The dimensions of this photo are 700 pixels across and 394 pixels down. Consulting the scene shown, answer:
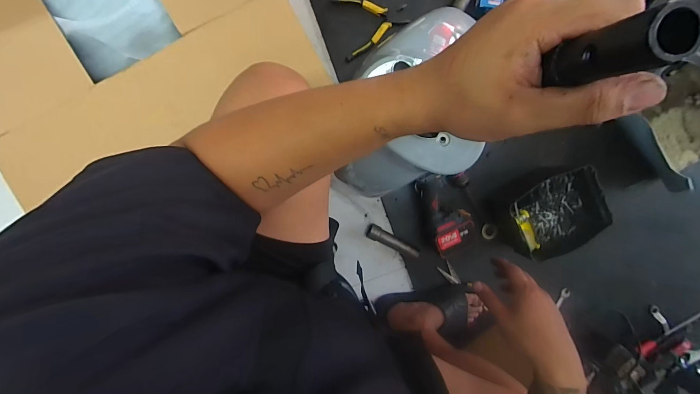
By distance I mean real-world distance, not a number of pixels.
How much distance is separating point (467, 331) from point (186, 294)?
867 mm

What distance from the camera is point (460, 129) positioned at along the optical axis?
0.22 metres

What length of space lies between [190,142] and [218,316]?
18.0 centimetres

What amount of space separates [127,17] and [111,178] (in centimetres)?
46.7

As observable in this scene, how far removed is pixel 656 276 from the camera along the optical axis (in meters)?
1.04

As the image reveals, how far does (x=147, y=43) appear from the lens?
23.62 inches

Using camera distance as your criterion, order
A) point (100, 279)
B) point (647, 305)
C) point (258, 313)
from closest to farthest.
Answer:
point (100, 279) → point (258, 313) → point (647, 305)

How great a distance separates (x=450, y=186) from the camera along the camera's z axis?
904 millimetres

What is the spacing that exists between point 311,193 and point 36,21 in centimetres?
59.7

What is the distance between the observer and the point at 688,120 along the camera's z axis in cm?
92.7

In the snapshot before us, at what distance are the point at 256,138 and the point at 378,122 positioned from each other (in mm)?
111

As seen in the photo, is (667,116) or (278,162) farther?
(667,116)

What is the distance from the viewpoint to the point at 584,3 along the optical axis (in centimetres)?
16.4

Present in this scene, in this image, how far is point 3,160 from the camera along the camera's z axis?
1.857 ft

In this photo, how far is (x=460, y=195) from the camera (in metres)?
0.91

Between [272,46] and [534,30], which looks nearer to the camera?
[534,30]

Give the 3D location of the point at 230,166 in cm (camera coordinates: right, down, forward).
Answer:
(-10.8, -2.8, 29.9)

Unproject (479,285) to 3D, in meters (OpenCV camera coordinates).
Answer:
(0.199, 0.135, 0.507)

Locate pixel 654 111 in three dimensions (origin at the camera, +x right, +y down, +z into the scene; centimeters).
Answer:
(86.4, -24.2, 93.8)

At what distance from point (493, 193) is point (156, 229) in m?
0.90

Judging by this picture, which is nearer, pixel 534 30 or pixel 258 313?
pixel 534 30

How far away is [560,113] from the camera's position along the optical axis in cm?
17.9

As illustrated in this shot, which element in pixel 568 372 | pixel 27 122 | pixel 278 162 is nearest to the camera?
pixel 278 162
